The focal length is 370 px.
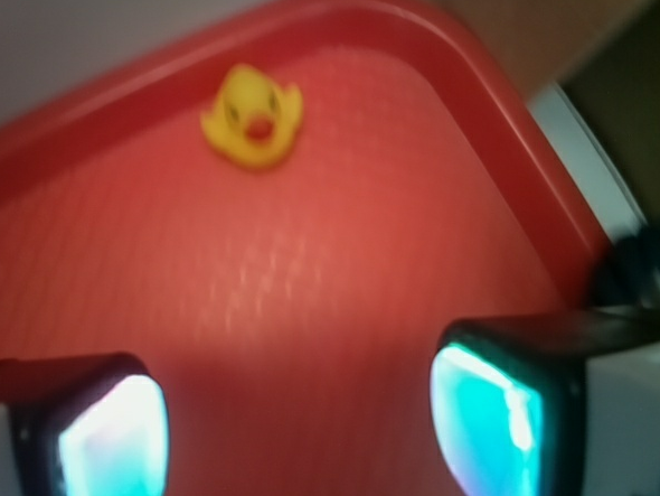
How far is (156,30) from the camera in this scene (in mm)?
120

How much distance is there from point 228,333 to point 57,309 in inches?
2.35

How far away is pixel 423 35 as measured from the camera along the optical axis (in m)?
0.138

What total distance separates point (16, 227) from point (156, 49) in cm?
8.2

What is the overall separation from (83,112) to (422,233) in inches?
5.01

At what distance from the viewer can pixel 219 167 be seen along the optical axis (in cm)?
13.2

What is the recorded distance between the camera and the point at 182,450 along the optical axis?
11.3 centimetres

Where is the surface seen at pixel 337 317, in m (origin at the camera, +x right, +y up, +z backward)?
(0.003, -0.024, -0.128)

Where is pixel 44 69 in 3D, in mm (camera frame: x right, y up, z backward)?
(-96, 60, -111)

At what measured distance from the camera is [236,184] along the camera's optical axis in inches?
5.19

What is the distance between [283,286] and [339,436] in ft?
0.173

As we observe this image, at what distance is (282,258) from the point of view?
0.129m

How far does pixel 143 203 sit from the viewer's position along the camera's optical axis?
12.6 centimetres

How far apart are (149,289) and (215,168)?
1.92 inches

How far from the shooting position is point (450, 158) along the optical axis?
144 mm

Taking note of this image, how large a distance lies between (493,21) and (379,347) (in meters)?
0.122

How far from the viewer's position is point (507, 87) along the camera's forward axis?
13.3 cm

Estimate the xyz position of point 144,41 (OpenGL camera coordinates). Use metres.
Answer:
(-0.065, 0.073, -0.122)
